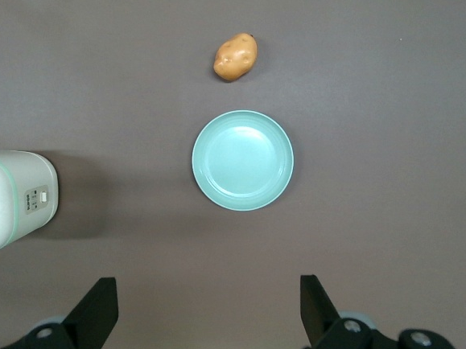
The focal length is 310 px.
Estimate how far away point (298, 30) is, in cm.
60.3
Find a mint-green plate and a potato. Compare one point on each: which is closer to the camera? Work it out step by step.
Mint-green plate: pixel (242, 155), depth ≈ 62.6 cm
Potato: pixel (236, 57), depth ≈ 55.9 cm
Depths: 55.9 < 62.6
Closer to the camera: potato
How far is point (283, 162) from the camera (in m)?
0.621
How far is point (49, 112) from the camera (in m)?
0.632
